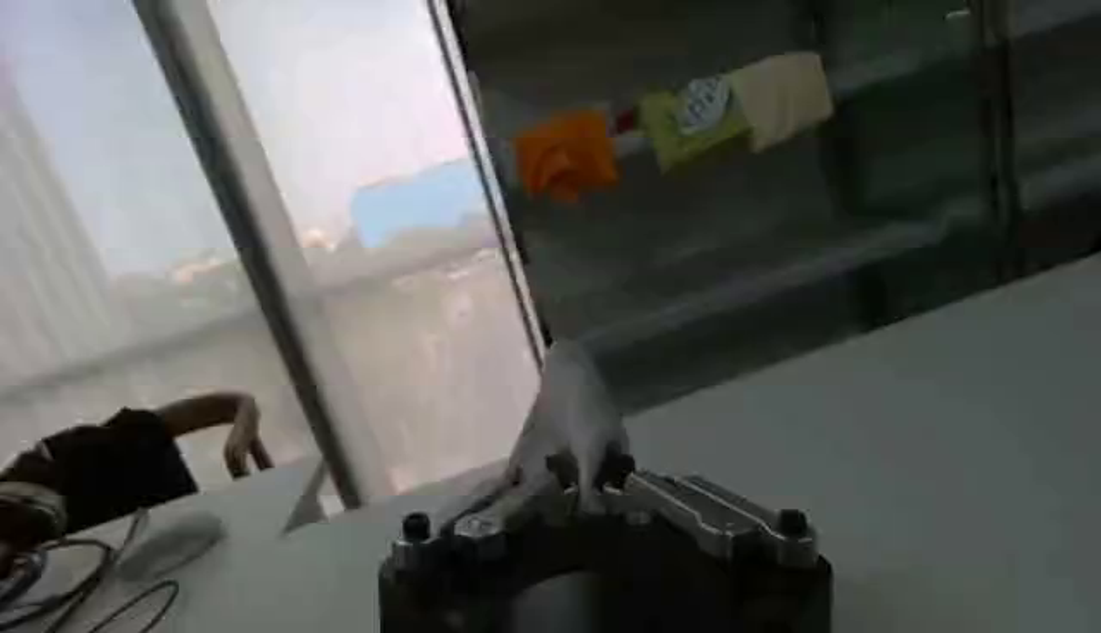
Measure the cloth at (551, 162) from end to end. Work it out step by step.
Actual size: about 18.9 cm
Opposite edges: (517, 171), (612, 146)
Apparent size = sqrt((612 - 517)^2 + (171 - 146)^2) = 98 px
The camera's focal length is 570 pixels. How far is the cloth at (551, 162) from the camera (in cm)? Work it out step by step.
Depth = focal length * actual size / apparent size = 570 * 18.9 / 98 = 109.9 cm
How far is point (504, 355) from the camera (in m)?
1.765
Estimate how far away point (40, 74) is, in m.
1.493
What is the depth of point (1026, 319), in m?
0.584
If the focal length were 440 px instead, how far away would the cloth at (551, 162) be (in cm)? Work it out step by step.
Depth = focal length * actual size / apparent size = 440 * 18.9 / 98 = 84.9 cm
